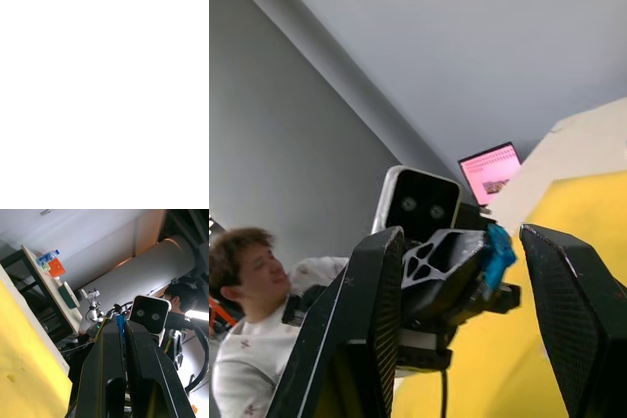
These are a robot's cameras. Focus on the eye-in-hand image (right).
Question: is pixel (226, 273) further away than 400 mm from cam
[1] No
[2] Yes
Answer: [2] Yes

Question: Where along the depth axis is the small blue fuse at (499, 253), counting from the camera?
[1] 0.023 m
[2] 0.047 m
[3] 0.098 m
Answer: [3] 0.098 m

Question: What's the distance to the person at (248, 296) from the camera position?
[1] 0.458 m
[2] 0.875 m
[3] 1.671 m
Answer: [2] 0.875 m

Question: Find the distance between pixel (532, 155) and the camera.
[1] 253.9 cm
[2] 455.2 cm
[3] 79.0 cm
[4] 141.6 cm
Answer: [3] 79.0 cm

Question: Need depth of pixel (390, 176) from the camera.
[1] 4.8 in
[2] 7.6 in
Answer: [2] 7.6 in

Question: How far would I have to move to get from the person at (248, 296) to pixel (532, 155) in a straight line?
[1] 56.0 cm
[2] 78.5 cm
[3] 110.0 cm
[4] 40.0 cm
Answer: [2] 78.5 cm

